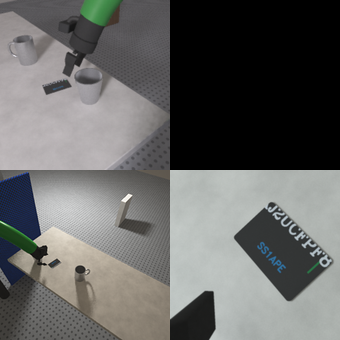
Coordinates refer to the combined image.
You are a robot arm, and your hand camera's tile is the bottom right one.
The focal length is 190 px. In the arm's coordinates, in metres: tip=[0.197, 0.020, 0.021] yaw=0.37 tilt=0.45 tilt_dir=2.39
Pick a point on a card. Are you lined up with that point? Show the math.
Card: at (281, 251)
Going straight down, the gripper lands at: (296, 305)
Gap right in the picture ≈ -0.014 m
Gap up in the picture ≈ 0.050 m
Picture right, in the arm's axes = (cos(yaw), sin(yaw)) = (cos(0.37), sin(0.37)) = (0.932, 0.362)
Picture up, in the arm's axes = (-sin(yaw), cos(yaw)) = (-0.362, 0.932)
Move = gap right * picture right + gap up * picture up = -0.014 * (0.932, 0.362) + 0.050 * (-0.362, 0.932) = (-0.031, 0.042) m
New position = tip + move = (0.197, 0.020) + (-0.031, 0.042) = (0.166, 0.062) m
Distance to move = sqrt((-0.031)^2 + 0.042^2) = 0.052 m
Lined up (within 0.02 m)? 0.052 >= 0.02, so no
